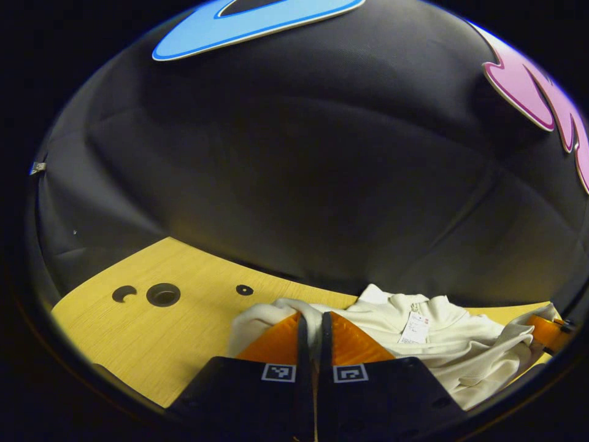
Q1. Need to know if pixel (400,138) is further from the camera than pixel (409,215).
A1. No

Q2. Need to know if pixel (199,106) is further from the camera than the light wood tabletop at (171,319).
A2. No

Q3. Need to know if pixel (215,224) is further from the camera than pixel (444,157).
A3. Yes

